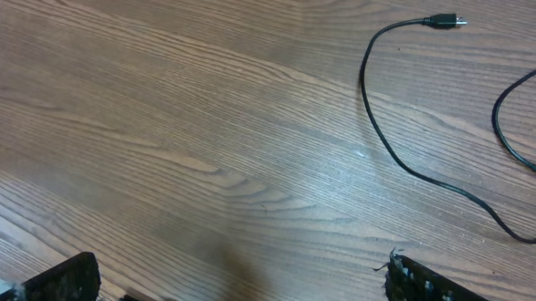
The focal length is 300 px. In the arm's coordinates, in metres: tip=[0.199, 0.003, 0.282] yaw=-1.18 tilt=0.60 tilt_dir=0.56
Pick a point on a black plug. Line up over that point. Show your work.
Black plug: at (441, 21)
Going straight down, the gripper lands at: (270, 220)
Gap right in the image: about 0.220 m
Gap up in the image: about 0.255 m
Image right, in the arm's axes = (cos(yaw), sin(yaw)) = (cos(-1.18), sin(-1.18)) = (0.381, -0.925)
Image up, in the arm's axes = (-sin(yaw), cos(yaw)) = (0.925, 0.381)
Move = gap right * image right + gap up * image up = 0.220 * (0.381, -0.925) + 0.255 * (0.925, 0.381) = (0.320, -0.106) m
Target = tip + move = (0.199, 0.003) + (0.320, -0.106) = (0.519, -0.103) m
Distance to move = sqrt(0.320^2 + (-0.106)^2) = 0.337 m
Already lined up (within 0.02 m)? 0.337 >= 0.02, so no
